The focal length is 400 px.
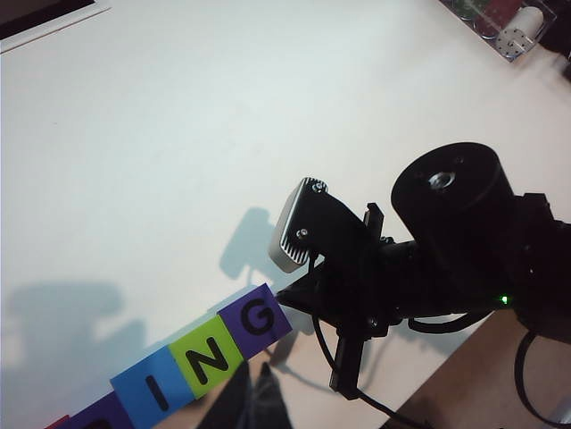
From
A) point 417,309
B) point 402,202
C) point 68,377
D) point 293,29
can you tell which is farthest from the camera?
point 293,29

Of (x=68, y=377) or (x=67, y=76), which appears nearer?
(x=68, y=377)

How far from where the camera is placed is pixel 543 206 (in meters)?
0.224

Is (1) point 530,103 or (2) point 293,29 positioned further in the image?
(1) point 530,103

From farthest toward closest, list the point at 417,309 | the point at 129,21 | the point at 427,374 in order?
the point at 129,21 > the point at 427,374 > the point at 417,309

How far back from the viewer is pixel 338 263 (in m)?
0.283

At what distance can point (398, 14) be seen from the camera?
22.15 inches

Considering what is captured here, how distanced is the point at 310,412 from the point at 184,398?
5.24 inches

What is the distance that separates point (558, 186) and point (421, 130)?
204mm

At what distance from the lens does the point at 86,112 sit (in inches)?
17.08

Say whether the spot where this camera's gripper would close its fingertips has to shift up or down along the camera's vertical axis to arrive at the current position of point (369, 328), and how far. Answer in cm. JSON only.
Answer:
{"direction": "down", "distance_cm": 4.4}

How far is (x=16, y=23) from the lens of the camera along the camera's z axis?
44.2cm

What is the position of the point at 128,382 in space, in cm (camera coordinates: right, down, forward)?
(-13.4, 13.6, 33.2)

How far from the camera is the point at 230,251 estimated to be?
428 mm

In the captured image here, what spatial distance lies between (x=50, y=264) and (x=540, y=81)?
66.6cm

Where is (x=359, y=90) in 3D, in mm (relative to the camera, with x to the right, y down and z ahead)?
(84, -159, 516)

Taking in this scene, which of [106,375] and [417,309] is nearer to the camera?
[417,309]

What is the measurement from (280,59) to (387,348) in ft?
1.185

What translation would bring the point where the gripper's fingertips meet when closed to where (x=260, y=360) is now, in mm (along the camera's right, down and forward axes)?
(-24, 107, 311)

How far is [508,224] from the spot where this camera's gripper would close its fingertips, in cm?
17.3

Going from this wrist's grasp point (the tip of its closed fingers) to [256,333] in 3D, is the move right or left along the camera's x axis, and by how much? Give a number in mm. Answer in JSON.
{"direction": "left", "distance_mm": 24}

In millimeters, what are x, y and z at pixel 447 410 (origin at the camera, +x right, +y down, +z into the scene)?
(394, 497, 1039)

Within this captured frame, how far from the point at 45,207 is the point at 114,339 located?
5.75 inches

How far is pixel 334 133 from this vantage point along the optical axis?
19.37 inches

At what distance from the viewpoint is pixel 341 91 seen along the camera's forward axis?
0.510 meters

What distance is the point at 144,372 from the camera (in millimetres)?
336

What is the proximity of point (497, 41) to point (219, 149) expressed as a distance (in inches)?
16.78
